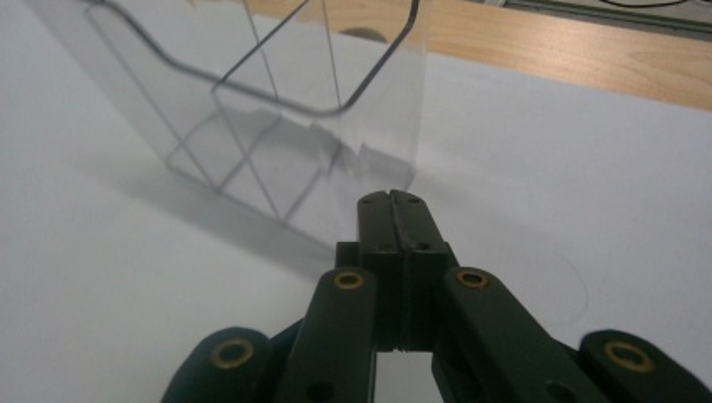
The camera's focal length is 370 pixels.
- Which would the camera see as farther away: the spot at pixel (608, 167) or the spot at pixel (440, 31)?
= spot at pixel (440, 31)
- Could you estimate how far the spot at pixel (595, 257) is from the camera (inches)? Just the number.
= 6.0
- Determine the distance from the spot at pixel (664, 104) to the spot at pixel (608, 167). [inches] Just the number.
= 2.2
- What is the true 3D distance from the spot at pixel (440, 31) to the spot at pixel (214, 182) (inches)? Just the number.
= 8.0
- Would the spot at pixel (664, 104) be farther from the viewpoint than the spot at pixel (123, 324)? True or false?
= true
